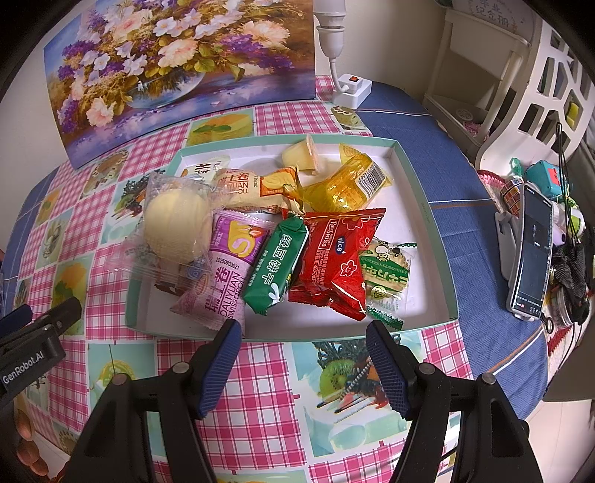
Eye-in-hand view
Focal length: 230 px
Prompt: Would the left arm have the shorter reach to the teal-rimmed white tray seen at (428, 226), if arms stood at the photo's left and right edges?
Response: No

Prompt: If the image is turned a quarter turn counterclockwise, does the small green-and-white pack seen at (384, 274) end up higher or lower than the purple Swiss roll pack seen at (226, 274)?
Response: Higher

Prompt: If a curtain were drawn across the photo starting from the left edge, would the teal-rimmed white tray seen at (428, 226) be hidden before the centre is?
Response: No

